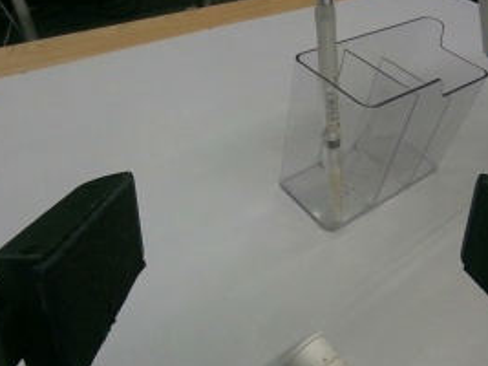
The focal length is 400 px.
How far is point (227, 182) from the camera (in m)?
0.299
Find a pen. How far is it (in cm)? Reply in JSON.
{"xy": [326, 15], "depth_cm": 22.0}
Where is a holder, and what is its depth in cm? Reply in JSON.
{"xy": [412, 119], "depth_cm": 23.5}
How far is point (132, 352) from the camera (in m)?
0.210
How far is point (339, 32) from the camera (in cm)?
48.7
